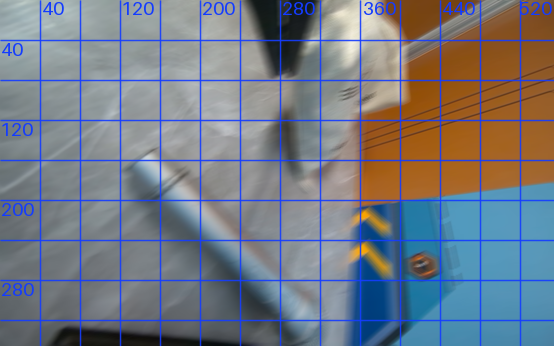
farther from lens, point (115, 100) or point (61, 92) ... Point (115, 100)
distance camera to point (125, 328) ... 12.4cm
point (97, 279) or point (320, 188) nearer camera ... Point (97, 279)
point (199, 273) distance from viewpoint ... 16.3cm
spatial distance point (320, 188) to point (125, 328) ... 28.6cm
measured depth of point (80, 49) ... 13.4cm
